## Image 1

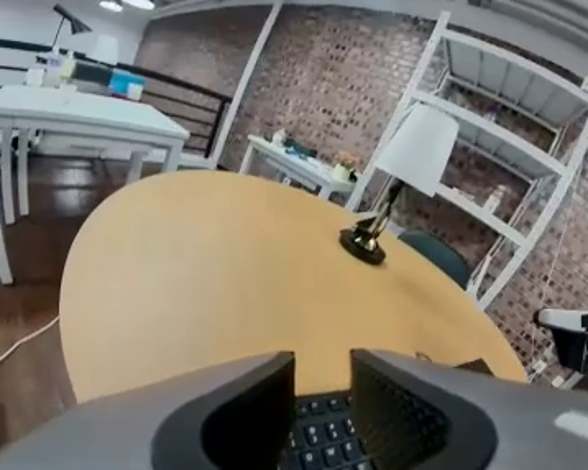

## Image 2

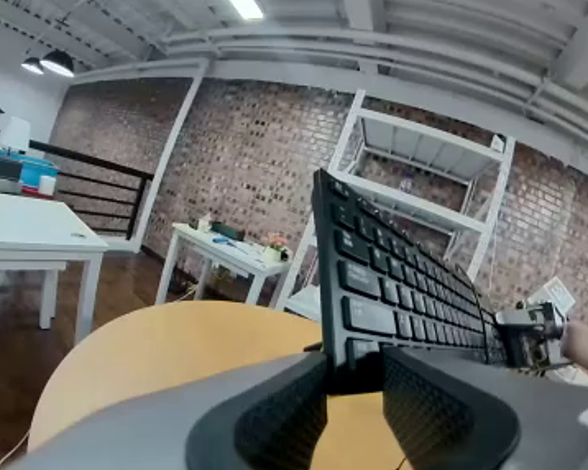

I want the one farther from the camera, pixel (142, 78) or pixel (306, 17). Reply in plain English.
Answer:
I'd go with pixel (142, 78).
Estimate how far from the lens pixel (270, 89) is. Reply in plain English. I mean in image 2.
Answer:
Approximately 259cm.
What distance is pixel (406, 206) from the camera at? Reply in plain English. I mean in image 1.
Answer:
About 208cm.
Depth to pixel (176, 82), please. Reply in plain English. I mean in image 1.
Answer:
I'd estimate 245cm.
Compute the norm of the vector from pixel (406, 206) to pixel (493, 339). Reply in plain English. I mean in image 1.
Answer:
roughly 168cm
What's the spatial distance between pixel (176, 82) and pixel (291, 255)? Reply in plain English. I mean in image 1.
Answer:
The distance is about 297cm.
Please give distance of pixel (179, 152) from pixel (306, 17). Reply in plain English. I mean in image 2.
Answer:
219cm or so.
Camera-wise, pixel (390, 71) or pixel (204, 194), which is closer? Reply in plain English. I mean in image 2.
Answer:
Closer: pixel (390, 71)
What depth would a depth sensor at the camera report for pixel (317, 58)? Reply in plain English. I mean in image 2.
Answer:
The camera is 239cm from pixel (317, 58).
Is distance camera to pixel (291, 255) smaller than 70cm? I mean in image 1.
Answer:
Yes
